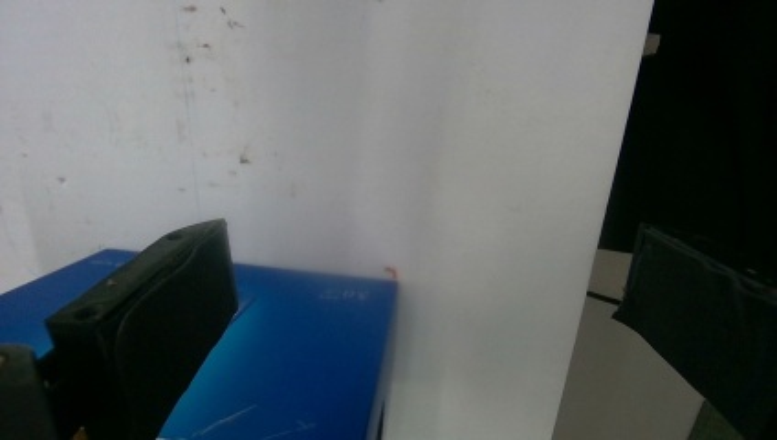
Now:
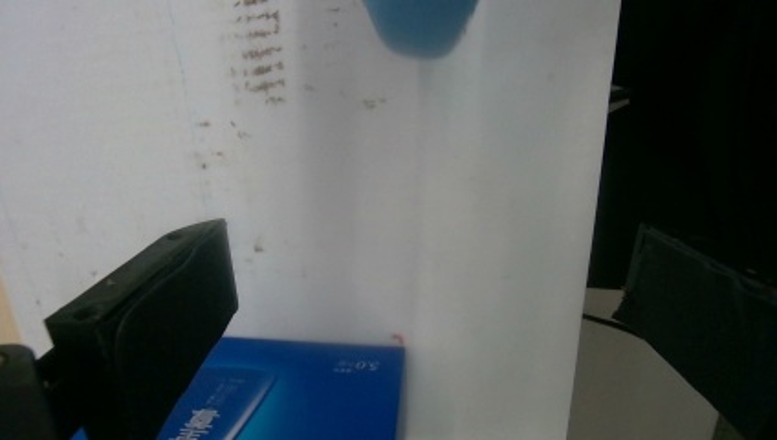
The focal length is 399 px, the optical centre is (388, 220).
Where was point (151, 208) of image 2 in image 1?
[127, 106]
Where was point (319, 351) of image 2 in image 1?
[305, 278]
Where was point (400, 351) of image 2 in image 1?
[392, 285]
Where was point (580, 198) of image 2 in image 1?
[606, 123]
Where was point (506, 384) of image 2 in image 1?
[504, 329]
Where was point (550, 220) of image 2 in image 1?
[571, 147]
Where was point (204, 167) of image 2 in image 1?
[188, 61]
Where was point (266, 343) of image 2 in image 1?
[247, 268]
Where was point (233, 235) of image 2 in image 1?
[217, 143]
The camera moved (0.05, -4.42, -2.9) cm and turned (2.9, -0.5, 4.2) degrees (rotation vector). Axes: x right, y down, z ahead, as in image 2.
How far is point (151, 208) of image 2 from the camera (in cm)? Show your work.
Same point in image 1: (127, 106)
Lens distortion: small
Without the rotation = (127, 106) rotated by (-2.9, 0.5, -4.2) degrees = (128, 147)
Parallax in y = 147 - 208 = -61 px
Pixels from centre = 147 - 220 = -73 px
Depth = (focal length * move down - pixels from centre * move ahead) / parallax = (399 * (-4.42) - (-73) * (-2.9)) / (-61) = (-1763.58 - 211.7) / (-61) = -1975.28 / (-61) = 32.4 cm
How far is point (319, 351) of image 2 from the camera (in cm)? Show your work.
Same point in image 1: (305, 278)
Lens distortion: small
Without the rotation = (305, 278) rotated by (-2.9, 0.5, -4.2) degrees = (313, 305)
Parallax in y = 305 - 351 = -46 px
Pixels from centre = 305 - 220 = 85 px
Depth = (focal length * move down - pixels from centre * move ahead) / parallax = (399 * (-4.42) - 85 * (-2.9)) / (-46) = (-1763.58 - (-246.5)) / (-46) = -1517.08 / (-46) = 33.0 cm
